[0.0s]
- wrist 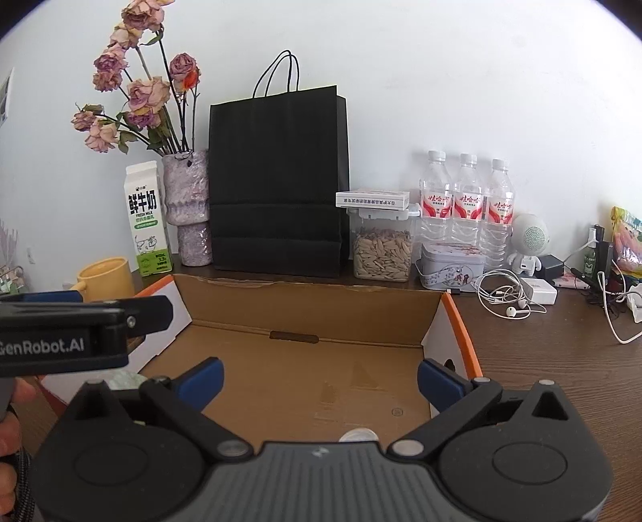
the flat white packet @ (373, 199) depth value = 40.4 cm
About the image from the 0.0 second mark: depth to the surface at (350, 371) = 28.8 cm
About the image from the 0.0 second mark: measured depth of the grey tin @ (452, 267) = 44.5 cm
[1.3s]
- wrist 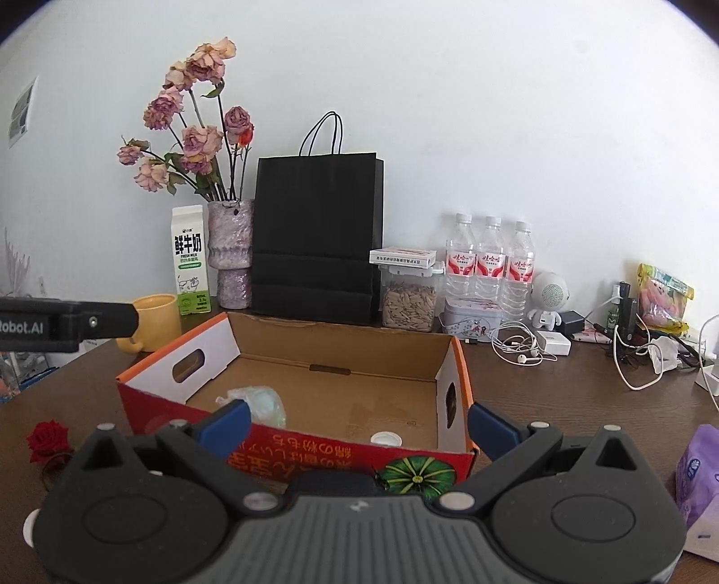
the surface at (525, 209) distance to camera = 61.3 cm
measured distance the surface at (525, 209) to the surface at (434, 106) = 28.9 cm
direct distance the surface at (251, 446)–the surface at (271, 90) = 77.1 cm
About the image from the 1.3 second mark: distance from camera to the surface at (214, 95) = 42.1 cm
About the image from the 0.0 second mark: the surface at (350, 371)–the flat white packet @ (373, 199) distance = 24.2 cm
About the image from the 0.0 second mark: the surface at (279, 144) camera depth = 45.8 cm
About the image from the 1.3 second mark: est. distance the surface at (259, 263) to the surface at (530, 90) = 70.3 cm
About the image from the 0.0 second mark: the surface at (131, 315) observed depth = 11.2 cm
